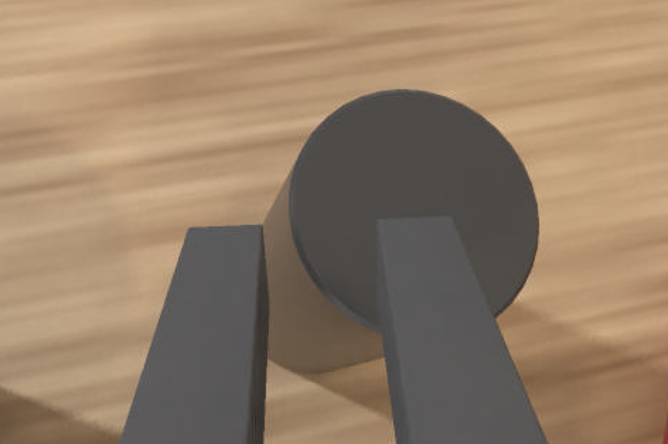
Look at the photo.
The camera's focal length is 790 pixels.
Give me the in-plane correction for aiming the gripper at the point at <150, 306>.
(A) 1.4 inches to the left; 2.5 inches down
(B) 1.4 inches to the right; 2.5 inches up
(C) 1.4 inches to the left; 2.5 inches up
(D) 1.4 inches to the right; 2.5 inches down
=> A
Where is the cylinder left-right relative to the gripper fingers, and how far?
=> 0.3 inches to the right
